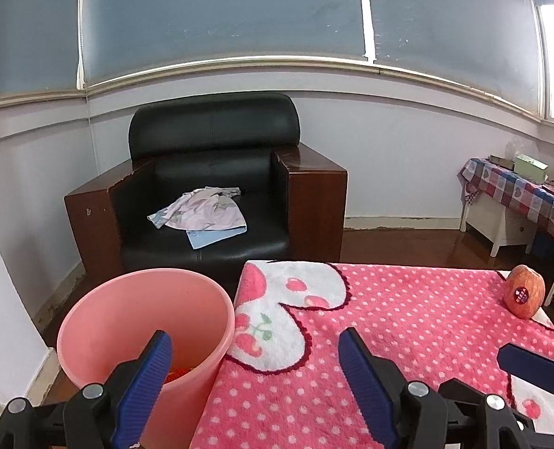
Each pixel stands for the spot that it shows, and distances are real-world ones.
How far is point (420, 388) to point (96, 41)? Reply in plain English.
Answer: roughly 1869 mm
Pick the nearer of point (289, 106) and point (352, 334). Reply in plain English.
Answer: Point (352, 334).
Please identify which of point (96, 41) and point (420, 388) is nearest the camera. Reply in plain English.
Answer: Point (420, 388) is in front.
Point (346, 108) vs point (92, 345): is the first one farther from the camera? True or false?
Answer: true
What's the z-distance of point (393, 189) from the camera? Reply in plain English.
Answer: Point (393, 189) sits about 1677 mm away.
